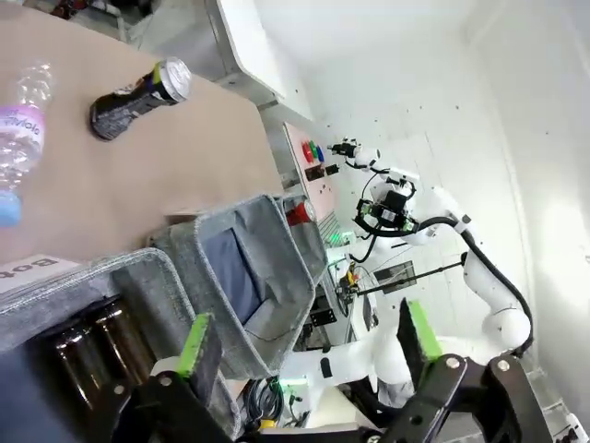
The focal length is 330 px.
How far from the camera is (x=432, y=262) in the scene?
307.7 centimetres

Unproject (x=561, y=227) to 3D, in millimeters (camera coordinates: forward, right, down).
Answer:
(2108, 2163, 2)

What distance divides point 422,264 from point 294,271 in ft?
9.08

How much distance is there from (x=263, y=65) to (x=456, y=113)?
2384mm

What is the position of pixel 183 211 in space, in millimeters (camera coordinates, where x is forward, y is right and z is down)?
(479, -166, -23)

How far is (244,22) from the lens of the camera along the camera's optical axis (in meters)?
1.20

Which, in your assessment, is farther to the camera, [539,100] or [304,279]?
[539,100]

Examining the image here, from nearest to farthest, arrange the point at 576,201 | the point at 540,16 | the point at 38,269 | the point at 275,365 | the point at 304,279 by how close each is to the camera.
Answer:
the point at 38,269 < the point at 275,365 < the point at 304,279 < the point at 540,16 < the point at 576,201

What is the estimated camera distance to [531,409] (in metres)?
0.07

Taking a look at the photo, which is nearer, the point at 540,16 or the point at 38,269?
the point at 38,269

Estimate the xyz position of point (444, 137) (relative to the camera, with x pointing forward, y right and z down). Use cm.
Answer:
(296.5, 145.4, -87.9)

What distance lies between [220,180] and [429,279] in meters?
2.97

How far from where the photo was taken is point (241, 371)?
38.2 centimetres

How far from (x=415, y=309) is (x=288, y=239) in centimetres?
50.2

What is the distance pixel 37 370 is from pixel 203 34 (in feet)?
6.15

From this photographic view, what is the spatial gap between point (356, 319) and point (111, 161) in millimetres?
1864

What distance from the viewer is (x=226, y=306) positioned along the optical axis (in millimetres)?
361

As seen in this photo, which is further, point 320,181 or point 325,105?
point 325,105

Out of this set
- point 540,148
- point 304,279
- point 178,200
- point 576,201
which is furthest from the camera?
point 540,148

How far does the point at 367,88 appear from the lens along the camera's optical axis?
3062 mm

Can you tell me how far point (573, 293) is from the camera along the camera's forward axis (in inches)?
79.99

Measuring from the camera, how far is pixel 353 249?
76.80 inches

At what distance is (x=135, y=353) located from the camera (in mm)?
267
